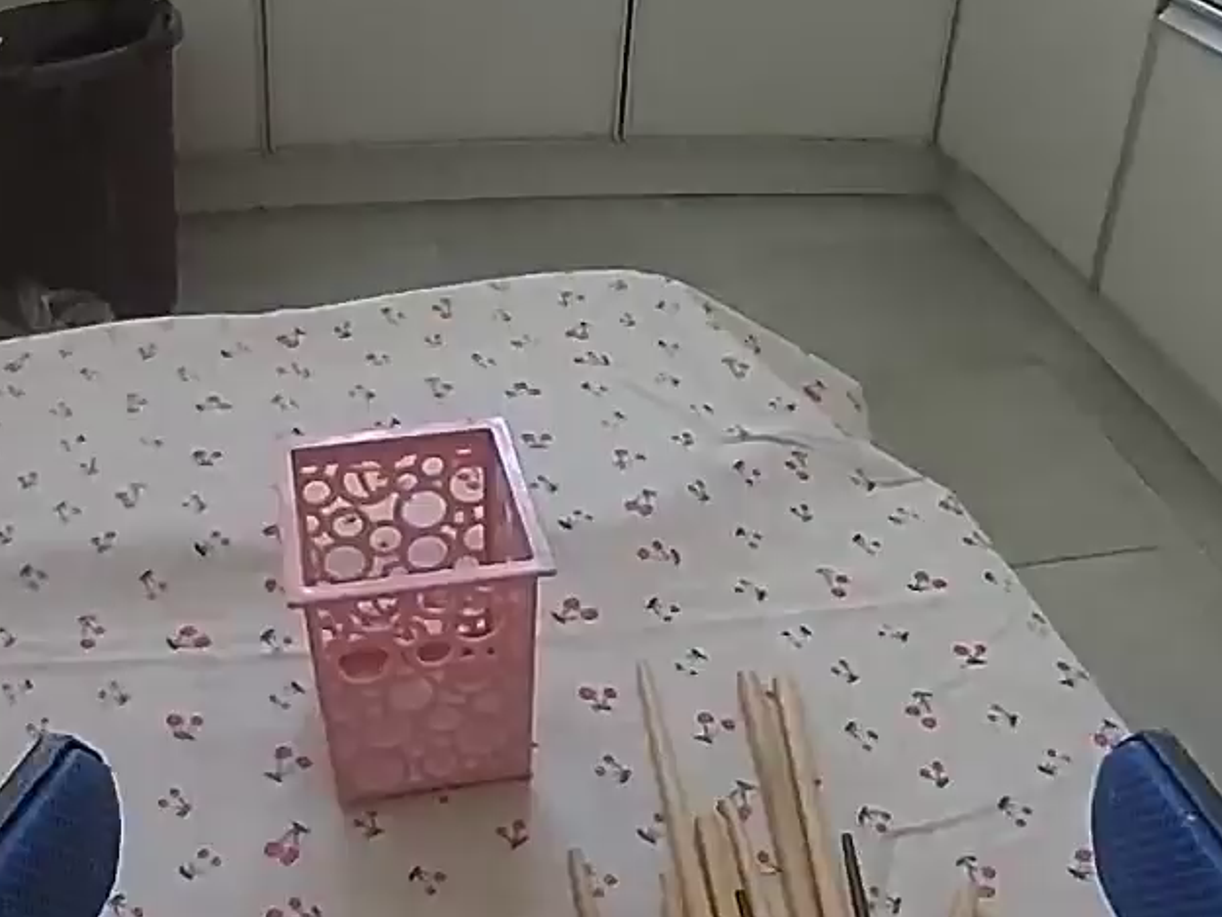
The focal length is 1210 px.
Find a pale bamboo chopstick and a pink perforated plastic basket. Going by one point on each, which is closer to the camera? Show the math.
Pale bamboo chopstick: at (964, 908), depth: about 35.5 cm
Pink perforated plastic basket: at (411, 526), depth: about 40.9 cm
Compare the depths: 35.5 < 40.9
Closer: pale bamboo chopstick
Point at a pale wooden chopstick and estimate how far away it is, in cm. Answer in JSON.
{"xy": [683, 898], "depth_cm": 36.2}
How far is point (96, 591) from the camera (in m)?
0.457
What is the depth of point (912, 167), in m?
1.485
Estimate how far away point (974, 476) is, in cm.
102.3
